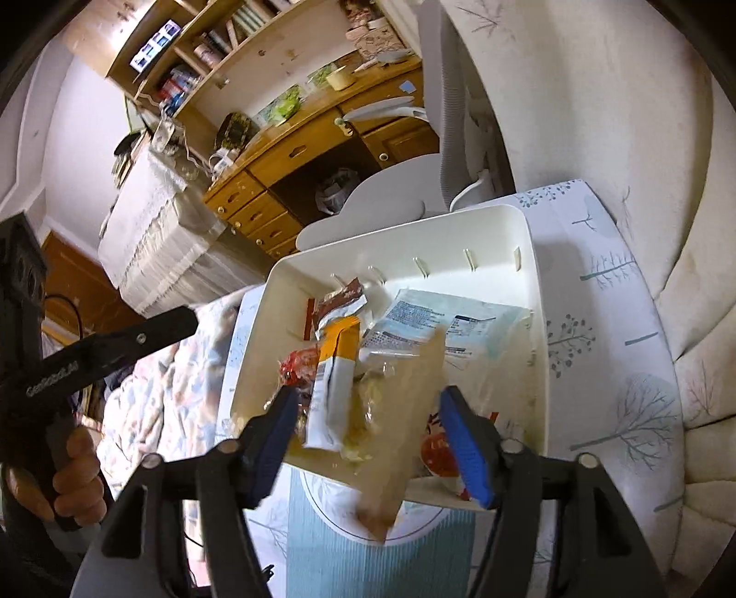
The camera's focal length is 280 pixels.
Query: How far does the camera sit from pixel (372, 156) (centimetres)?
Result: It's roughly 99.6 centimetres from the lens.
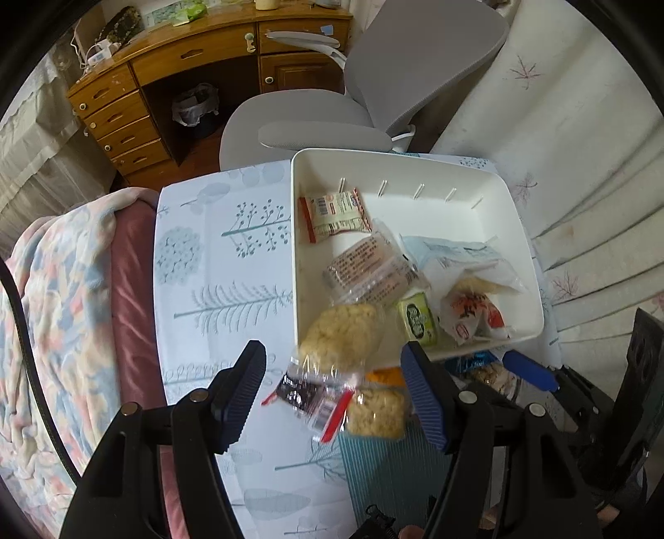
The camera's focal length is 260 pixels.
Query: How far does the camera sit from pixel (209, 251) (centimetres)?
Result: It's roughly 31.3 centimetres from the lens.
